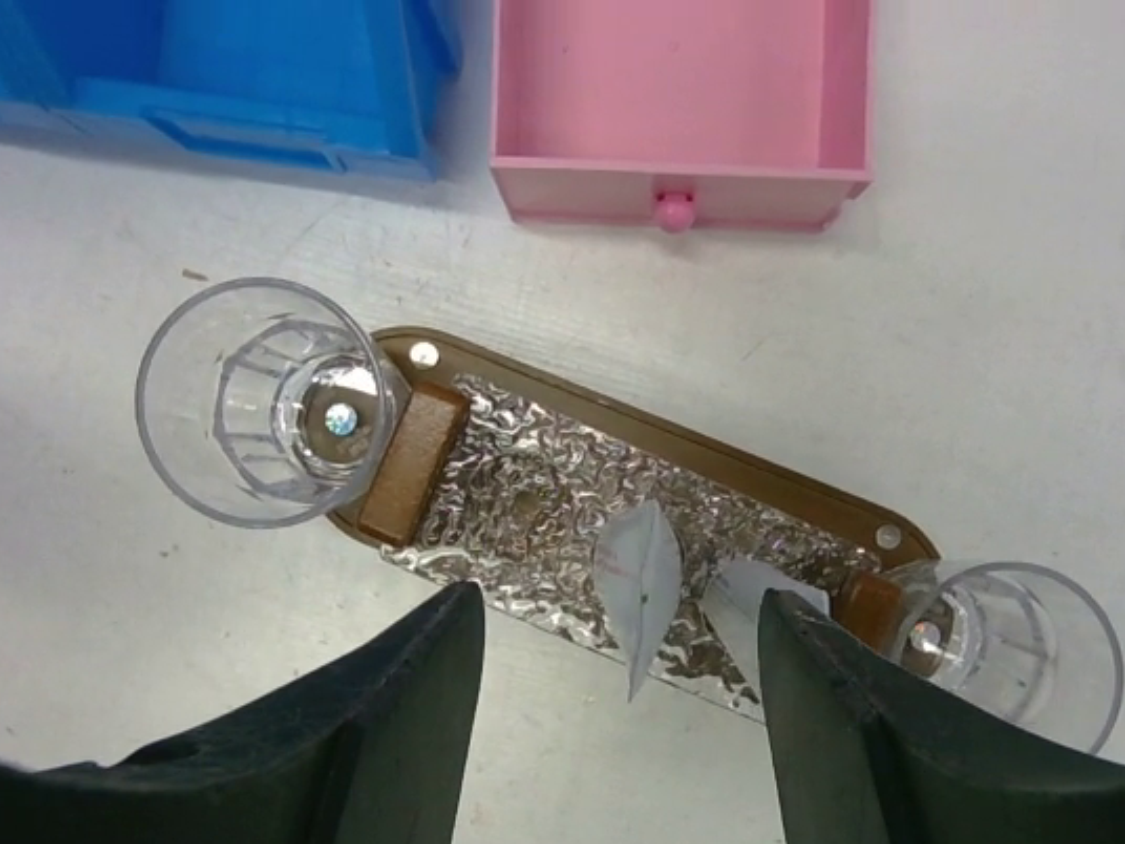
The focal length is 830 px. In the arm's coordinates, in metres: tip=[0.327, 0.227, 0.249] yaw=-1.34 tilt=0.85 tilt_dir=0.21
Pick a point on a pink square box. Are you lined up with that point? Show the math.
Pink square box: pixel (668, 114)
Spot straight below the gripper: (614, 566)
Offset right in the picture ≈ 0.025 m
Offset up in the picture ≈ 0.194 m
Picture right, in the arm's axes = (cos(yaw), sin(yaw)) = (cos(-1.34), sin(-1.34)) = (0.229, -0.973)
Picture up, in the arm's axes = (-sin(yaw), cos(yaw)) = (0.973, 0.229)
Move = offset right * picture right + offset up * picture up = 0.025 * (0.229, -0.973) + 0.194 * (0.973, 0.229) = (0.194, 0.020) m
Target = tip + move = (0.327, 0.227) + (0.194, 0.020) = (0.521, 0.247) m
Length of the move = sqrt(0.194^2 + 0.020^2) = 0.195 m
Lined up (within 0.02 m)? 0.195 >= 0.02, so no
